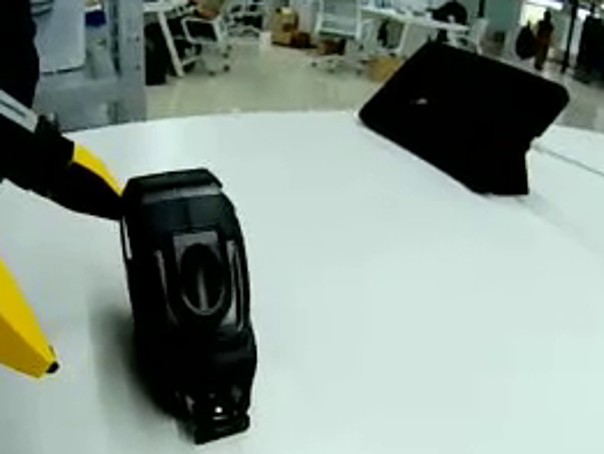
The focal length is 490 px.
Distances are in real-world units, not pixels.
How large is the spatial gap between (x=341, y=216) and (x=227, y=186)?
0.10 metres

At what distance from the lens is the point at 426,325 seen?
269mm

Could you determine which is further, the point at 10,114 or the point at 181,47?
the point at 181,47

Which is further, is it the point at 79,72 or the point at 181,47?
the point at 181,47

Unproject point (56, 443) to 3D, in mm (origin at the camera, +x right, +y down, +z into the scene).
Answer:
(-102, 88, 171)

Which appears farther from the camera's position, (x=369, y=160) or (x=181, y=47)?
(x=181, y=47)

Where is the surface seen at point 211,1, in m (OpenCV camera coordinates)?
(-0.724, -2.006, 3.941)

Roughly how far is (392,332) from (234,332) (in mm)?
104

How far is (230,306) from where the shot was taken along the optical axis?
187 millimetres

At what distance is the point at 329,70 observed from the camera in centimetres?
440.7

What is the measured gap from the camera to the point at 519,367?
245 millimetres

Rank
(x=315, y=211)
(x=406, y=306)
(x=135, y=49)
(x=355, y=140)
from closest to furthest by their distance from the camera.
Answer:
1. (x=406, y=306)
2. (x=315, y=211)
3. (x=355, y=140)
4. (x=135, y=49)

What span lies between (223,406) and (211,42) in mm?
4258

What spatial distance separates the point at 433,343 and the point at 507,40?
5.95 metres

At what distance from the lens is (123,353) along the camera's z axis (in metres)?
0.23

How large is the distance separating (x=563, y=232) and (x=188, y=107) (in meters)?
3.00

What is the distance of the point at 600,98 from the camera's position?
463.5 centimetres

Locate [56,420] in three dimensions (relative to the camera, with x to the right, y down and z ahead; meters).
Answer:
(-0.107, 0.082, 0.182)

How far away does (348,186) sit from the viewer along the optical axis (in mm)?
429

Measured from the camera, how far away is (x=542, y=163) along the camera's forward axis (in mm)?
586

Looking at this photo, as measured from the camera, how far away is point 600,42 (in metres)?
4.93

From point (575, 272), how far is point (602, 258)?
0.06 metres

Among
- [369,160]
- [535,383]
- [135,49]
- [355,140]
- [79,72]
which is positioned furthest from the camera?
[79,72]
